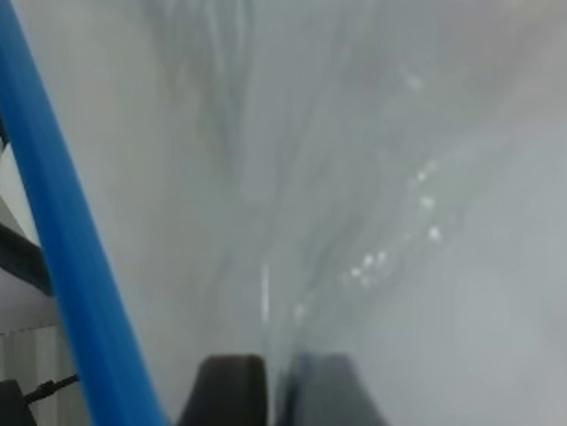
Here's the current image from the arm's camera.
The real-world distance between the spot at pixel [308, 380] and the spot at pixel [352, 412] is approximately 0.7 cm.
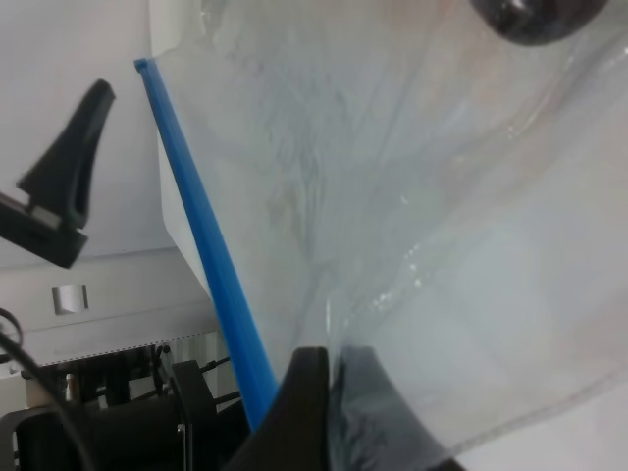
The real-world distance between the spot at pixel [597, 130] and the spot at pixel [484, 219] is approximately 6.4 cm.
